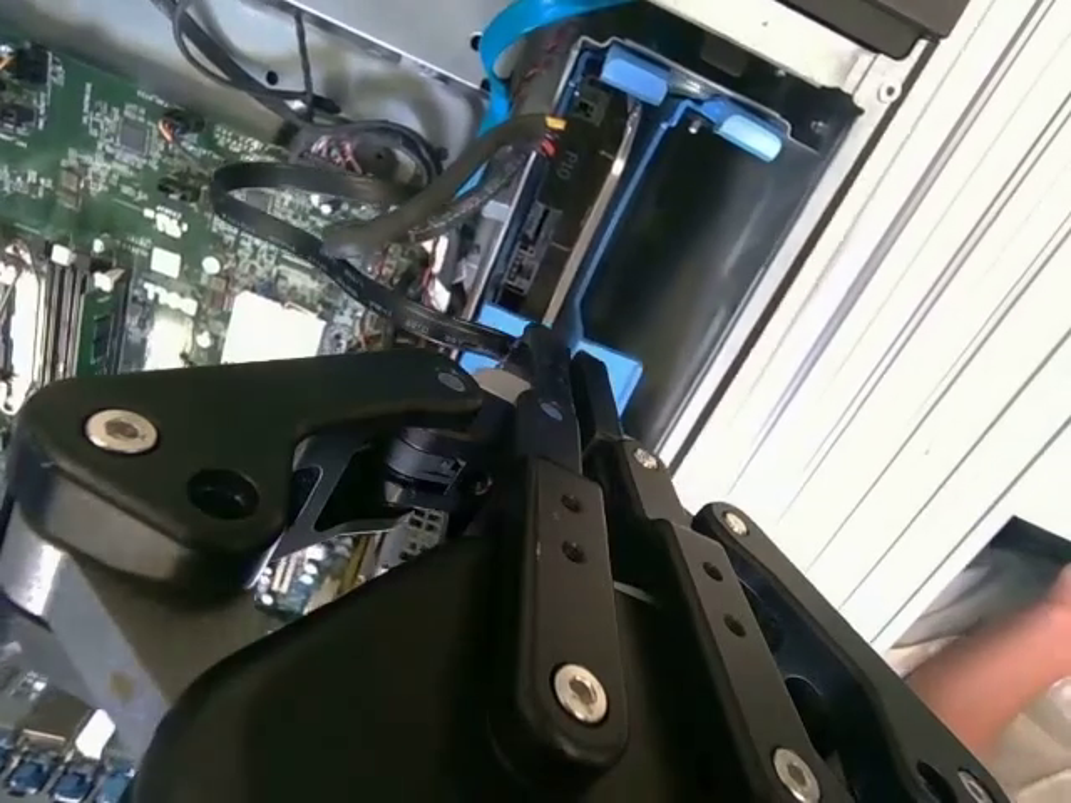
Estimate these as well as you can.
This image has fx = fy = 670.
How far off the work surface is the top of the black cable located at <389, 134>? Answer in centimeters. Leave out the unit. 2.2
